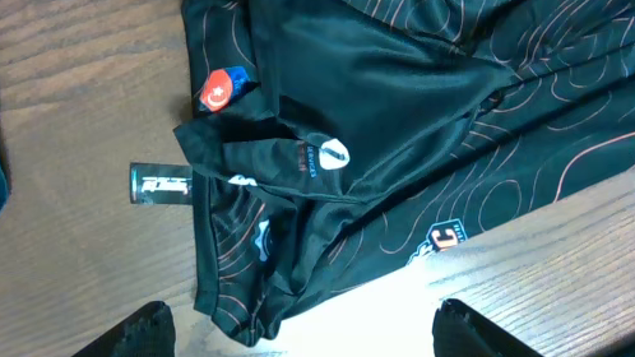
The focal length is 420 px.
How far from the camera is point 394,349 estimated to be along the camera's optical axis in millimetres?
348

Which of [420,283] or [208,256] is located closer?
[208,256]

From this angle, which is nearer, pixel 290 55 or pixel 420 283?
pixel 290 55

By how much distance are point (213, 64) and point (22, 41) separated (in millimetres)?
140

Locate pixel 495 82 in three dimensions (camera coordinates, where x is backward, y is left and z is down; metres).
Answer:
(-0.301, -0.128, -0.069)

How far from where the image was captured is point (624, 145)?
0.344 m

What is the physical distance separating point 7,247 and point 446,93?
346 mm

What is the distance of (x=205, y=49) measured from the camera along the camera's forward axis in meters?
0.289

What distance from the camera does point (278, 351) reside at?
0.337m

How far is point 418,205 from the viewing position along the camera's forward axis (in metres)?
0.321

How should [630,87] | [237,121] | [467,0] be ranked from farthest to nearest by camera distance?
1. [630,87]
2. [467,0]
3. [237,121]

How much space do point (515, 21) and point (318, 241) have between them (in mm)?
227

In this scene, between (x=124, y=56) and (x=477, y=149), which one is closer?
(x=124, y=56)

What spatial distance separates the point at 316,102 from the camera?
30.0 cm

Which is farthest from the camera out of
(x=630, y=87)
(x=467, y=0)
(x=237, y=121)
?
(x=630, y=87)

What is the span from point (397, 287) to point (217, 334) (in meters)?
0.150

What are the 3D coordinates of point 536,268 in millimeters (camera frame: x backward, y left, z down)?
(-354, -184, 76)

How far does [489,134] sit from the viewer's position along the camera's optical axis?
329 millimetres

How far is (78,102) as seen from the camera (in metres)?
0.296

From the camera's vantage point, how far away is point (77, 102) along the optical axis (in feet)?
0.971

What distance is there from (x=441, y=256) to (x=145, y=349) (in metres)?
0.298

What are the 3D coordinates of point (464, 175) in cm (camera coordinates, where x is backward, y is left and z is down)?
(-32.4, -11.4, -0.2)

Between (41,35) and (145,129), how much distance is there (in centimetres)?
9.8
